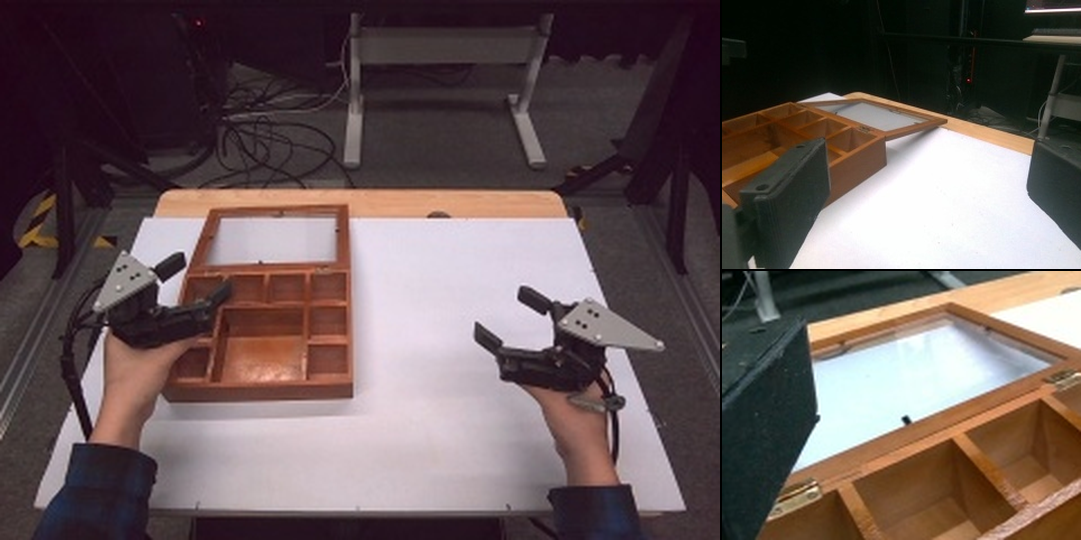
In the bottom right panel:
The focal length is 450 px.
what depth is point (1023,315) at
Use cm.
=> That's 44.7 centimetres.
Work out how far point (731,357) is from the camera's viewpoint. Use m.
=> Estimated at 0.087 metres.
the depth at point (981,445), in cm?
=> That's 26.0 centimetres.
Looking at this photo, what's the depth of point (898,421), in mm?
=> Roughly 325 millimetres from the viewpoint.
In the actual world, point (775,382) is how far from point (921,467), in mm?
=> Roughly 165 millimetres.
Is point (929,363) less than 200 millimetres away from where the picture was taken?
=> no
